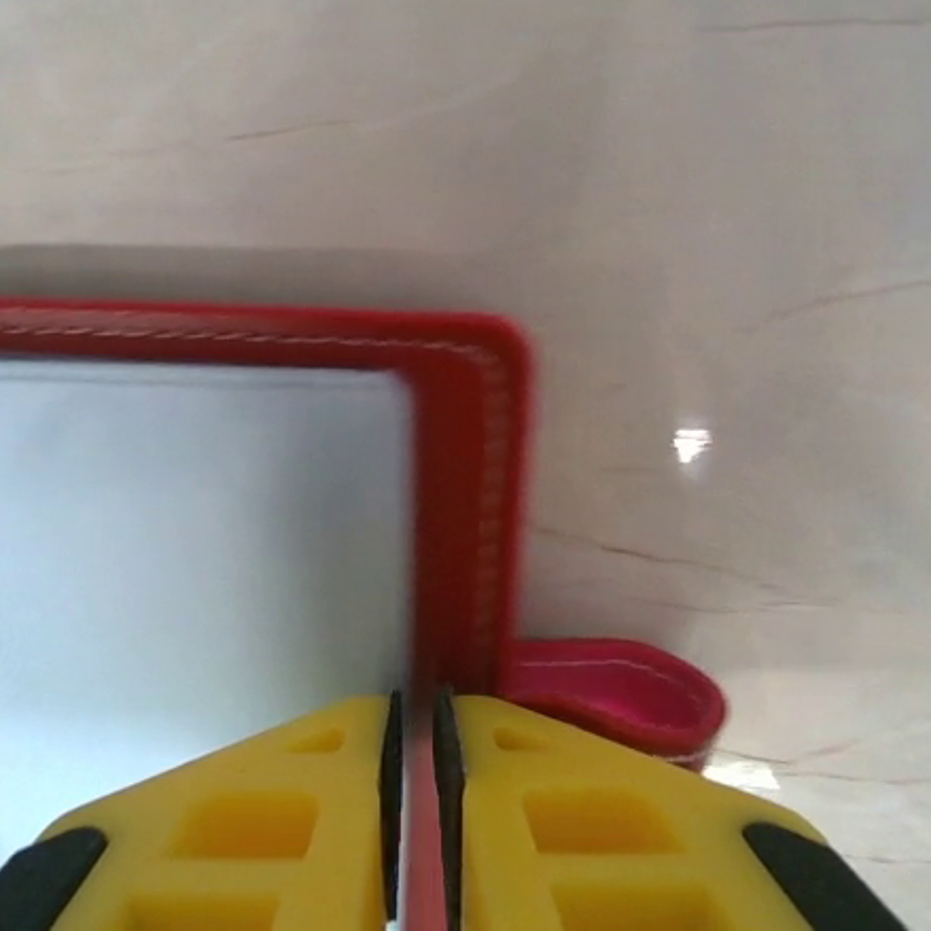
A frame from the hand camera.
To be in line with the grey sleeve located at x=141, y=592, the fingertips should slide 1.2 inches left.
